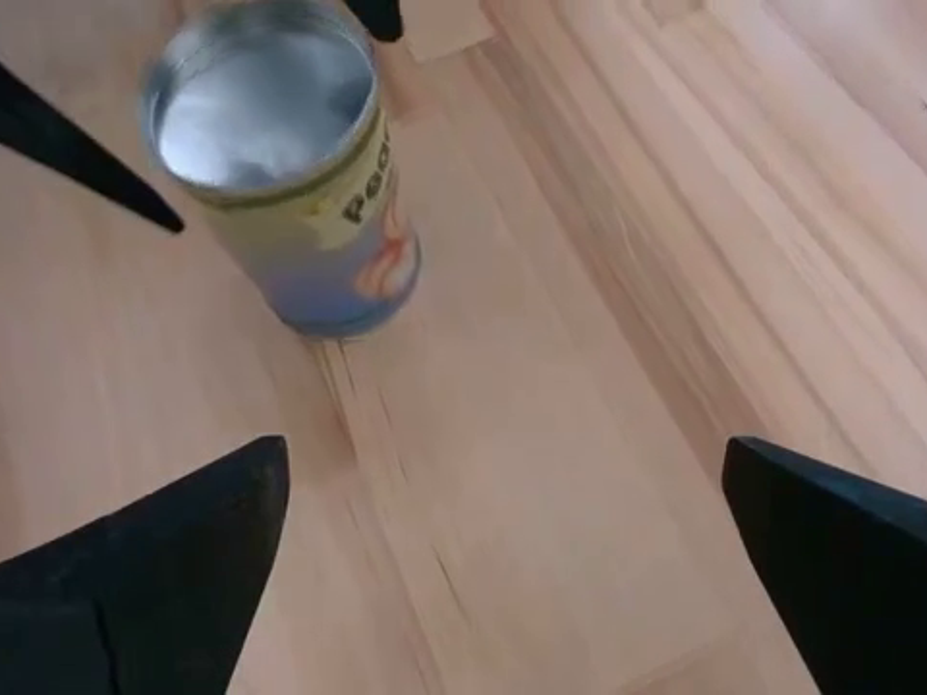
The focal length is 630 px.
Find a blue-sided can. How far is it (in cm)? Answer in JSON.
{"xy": [265, 122], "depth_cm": 17.1}
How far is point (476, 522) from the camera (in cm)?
22.0
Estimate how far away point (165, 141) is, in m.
0.171
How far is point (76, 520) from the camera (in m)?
0.231
